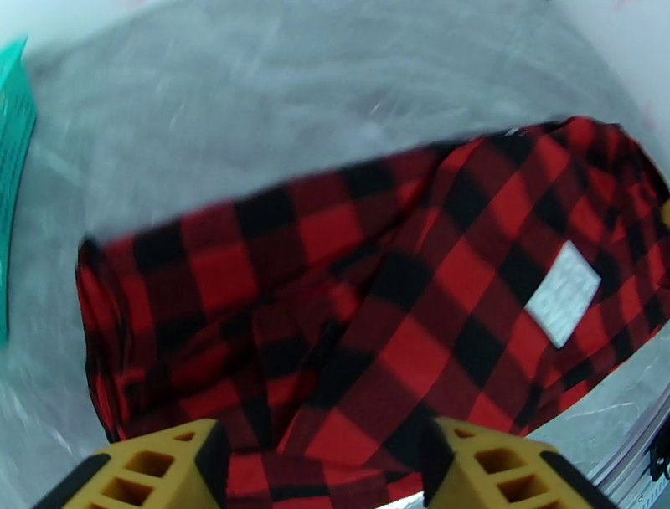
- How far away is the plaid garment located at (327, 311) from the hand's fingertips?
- about 12.2 centimetres
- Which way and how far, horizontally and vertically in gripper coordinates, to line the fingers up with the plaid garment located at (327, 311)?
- left 0.2 centimetres / down 3.9 centimetres
